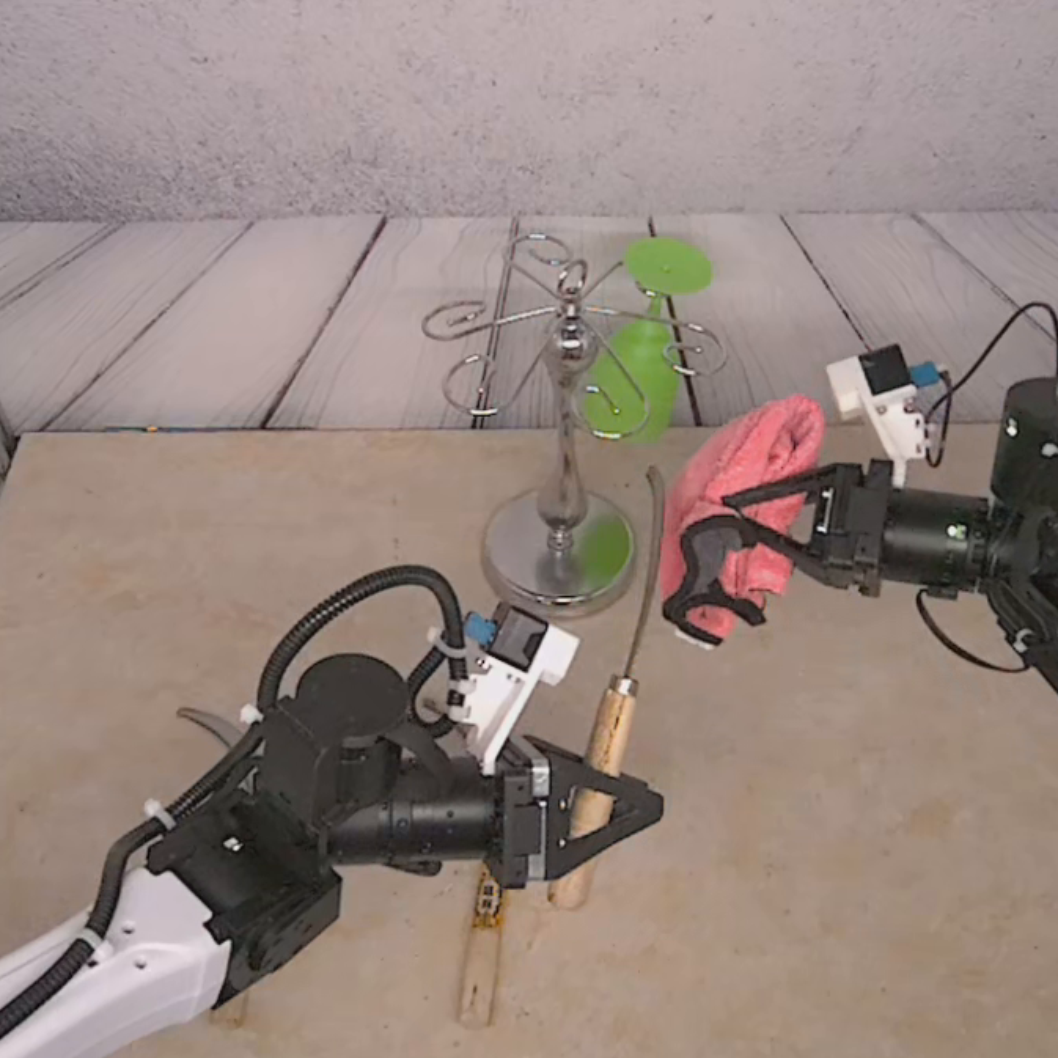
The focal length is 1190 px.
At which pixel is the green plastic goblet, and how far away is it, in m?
(642, 359), 1.007 m
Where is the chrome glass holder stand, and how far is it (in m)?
(563, 543), 1.114 m
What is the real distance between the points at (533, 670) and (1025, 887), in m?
0.520
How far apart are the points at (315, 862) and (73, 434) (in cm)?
80.3
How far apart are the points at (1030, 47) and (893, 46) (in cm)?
11.0
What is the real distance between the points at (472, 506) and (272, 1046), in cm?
52.5
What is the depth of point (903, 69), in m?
0.978
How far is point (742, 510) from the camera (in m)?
0.727
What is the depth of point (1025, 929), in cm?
90.1
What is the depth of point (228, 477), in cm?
121.8
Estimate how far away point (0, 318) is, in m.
1.163
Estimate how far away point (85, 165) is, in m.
1.039
